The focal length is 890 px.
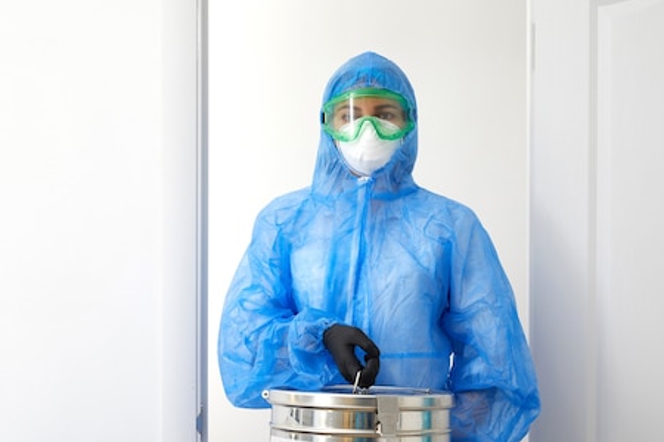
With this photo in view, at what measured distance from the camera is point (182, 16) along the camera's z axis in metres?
1.90

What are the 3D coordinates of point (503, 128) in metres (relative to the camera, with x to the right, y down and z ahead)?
(0.34, -0.18, 1.76)

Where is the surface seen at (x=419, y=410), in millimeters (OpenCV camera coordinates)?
(129, 278, 1302)

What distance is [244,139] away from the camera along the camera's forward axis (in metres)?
1.88

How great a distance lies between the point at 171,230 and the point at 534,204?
738mm

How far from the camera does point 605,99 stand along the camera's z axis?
171 cm

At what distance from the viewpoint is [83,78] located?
1.92 m

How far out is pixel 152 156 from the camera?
6.19 ft

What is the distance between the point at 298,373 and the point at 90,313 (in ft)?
2.02

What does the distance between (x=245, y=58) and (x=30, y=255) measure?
616mm

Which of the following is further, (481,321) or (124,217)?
(124,217)

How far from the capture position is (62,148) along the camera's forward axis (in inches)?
74.9

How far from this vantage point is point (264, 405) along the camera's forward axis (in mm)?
1568

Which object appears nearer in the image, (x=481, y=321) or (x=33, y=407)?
(x=481, y=321)

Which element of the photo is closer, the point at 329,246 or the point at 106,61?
the point at 329,246

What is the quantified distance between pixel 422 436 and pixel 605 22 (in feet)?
2.96

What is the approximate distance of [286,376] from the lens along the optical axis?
1503mm

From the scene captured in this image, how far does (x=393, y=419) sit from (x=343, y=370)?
123mm

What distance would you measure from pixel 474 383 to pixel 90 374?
84 cm

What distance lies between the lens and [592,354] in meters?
1.68

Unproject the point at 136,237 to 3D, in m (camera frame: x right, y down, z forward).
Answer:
(-0.41, 0.04, 1.88)
